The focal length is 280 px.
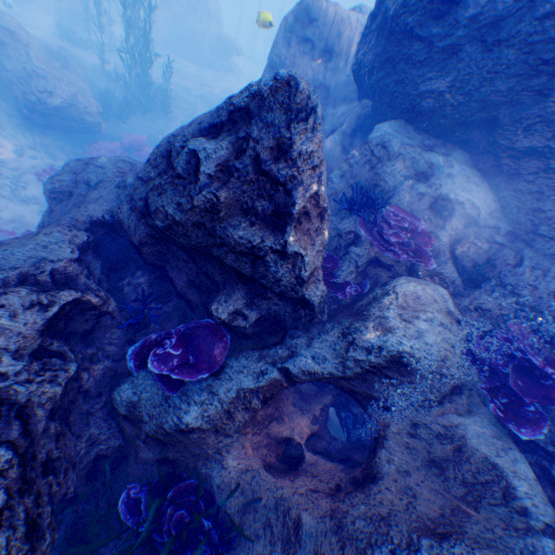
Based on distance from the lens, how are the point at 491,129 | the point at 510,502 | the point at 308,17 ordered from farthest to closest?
the point at 308,17, the point at 491,129, the point at 510,502

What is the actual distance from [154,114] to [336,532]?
71.3ft

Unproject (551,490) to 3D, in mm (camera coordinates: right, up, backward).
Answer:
(3734, -2896, -3775)

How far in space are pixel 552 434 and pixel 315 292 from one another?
13.8 ft

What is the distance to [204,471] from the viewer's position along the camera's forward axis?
3.80 meters

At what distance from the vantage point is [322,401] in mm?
5234

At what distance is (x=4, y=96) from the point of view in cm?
1249

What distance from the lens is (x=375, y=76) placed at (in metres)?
6.82

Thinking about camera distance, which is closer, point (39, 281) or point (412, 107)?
point (39, 281)

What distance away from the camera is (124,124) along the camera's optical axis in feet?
53.5

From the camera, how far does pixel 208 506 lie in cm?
367

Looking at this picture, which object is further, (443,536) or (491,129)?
(491,129)

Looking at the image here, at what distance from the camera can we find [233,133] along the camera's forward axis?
3.28 meters

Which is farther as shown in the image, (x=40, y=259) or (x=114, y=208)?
(x=114, y=208)

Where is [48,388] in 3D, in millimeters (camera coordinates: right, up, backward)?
(-2372, -1143, -2869)

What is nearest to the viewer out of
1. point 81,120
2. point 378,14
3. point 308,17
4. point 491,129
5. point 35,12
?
point 491,129

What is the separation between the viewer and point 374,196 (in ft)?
18.0

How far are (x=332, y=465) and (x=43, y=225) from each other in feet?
23.5

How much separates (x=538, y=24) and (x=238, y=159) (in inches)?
212

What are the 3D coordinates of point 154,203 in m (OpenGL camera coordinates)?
(-1.54, 0.93, -3.47)

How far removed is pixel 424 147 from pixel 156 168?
5.55 metres

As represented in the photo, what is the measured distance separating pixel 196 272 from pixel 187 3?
1383 inches

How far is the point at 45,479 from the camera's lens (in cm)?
268
